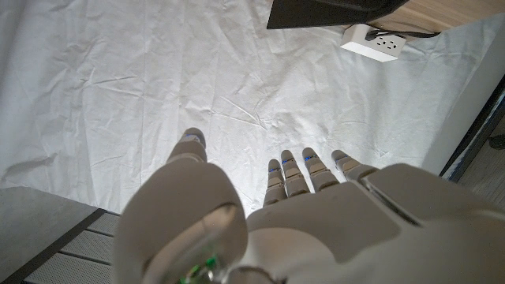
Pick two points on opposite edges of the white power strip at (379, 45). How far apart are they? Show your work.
Physical size: about 15.2 cm
Edges: (344, 33), (399, 52)
Apparent size = sqrt((399 - 344)^2 + (52 - 33)^2) = 58 px
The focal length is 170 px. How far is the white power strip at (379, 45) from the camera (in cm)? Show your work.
Depth = focal length * physical size / apparent size = 170 * 15.2 / 58 = 44.6 cm
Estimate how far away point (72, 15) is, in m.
0.52
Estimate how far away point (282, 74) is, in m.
0.56
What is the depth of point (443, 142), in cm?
115.6
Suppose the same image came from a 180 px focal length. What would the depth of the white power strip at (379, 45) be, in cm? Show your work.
Depth = focal length * physical size / apparent size = 180 * 15.2 / 58 = 47.2 cm
